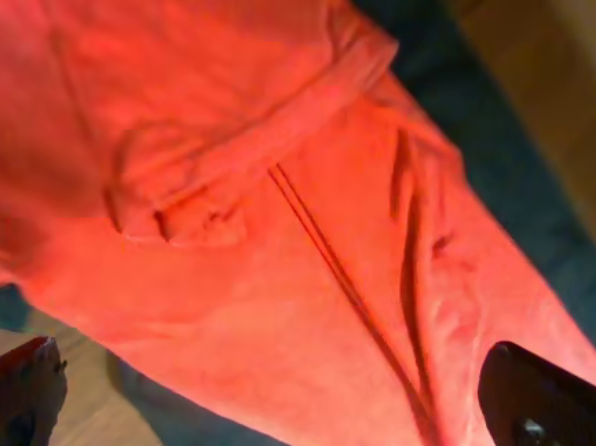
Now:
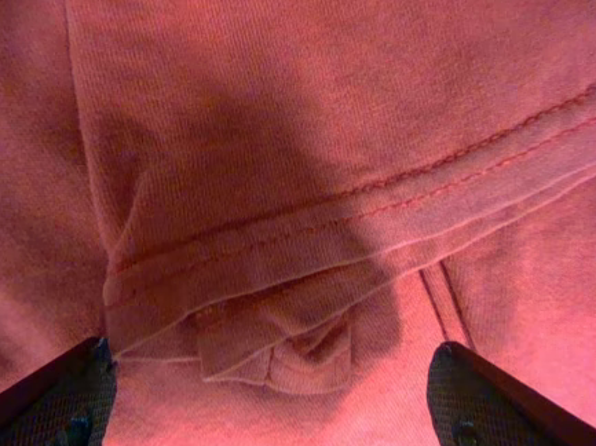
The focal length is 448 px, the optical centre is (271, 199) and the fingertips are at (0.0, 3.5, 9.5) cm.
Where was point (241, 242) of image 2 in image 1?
[179, 170]
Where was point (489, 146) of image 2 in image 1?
[282, 106]
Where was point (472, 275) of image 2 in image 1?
[292, 168]
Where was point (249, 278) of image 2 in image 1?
[187, 187]
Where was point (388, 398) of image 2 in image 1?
[269, 242]
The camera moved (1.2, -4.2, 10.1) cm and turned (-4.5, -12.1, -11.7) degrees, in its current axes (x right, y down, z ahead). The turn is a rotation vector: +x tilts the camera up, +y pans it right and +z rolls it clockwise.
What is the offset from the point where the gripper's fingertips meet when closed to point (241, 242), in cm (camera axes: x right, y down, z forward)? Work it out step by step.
Match in image 1: (179, 170)
Lens distortion: small
With the camera's turn undone = (179, 170) rotated by (4.5, 12.1, 11.7) degrees = (285, 127)
Parallax in y = 127 - 242 = -115 px
Pixels from centre = 127 - 199 = -72 px
Depth = (focal length · move down - pixels from centre · move ahead) / parallax = (448 · (-4.2) - (-72) · 10.1) / (-115) = (-1881.6 - (-727.2)) / (-115) = -1154.4 / (-115) = 10.0 cm
Right of the camera = (x - centre x) · depth / focal length = (241 - 271) · 10.0 / 448 = -0.7 cm
Down from the camera = (y - centre y) · depth / focal length = (242 - 199) · 10.0 / 448 = 1.0 cm
Offset = (right, down, depth) - fingertips = (-0.7, 1.0, 10.0) - (0.0, 3.5, 9.5) = (-0.7, -2.5, 0.5) cm
Between the fingers? no
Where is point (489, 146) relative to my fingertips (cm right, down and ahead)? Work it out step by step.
Match in image 1: (282, 106)
Lens distortion: small
With the camera's turn undone = (282, 106) rotated by (4.5, 12.1, 11.7) degrees = (403, 79)
Parallax in x = 403 - 489 = -86 px
Pixels from centre = 403 - 271 = 132 px
Depth = (focal length · move right - pixels from centre · move ahead) / parallax = (448 · 1.2 - 132 · 10.1) / (-86) = (537.6 - 1333.2) / (-86) = -795.6 / (-86) = 9.3 cm
Right of the camera = (x - centre x) · depth / focal length = (489 - 271) · 9.3 / 448 = 4.5 cm
Down from the camera = (y - centre y) · depth / focal length = (146 - 199) · 9.3 / 448 = -1.1 cm
Offset = (right, down, depth) - fingertips = (4.5, -1.1, 9.3) - (0.0, 3.5, 9.5) = (4.5, -4.6, -0.2) cm
Between the fingers? no
